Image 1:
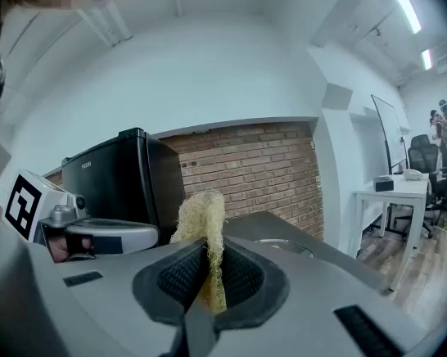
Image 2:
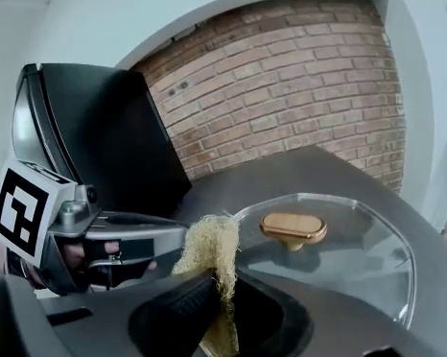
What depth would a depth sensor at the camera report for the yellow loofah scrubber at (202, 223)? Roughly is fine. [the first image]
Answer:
5 inches.
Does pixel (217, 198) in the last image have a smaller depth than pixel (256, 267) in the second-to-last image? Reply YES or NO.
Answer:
NO.
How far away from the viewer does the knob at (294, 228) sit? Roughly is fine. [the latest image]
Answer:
5 inches.
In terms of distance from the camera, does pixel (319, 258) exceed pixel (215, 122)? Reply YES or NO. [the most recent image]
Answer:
NO.
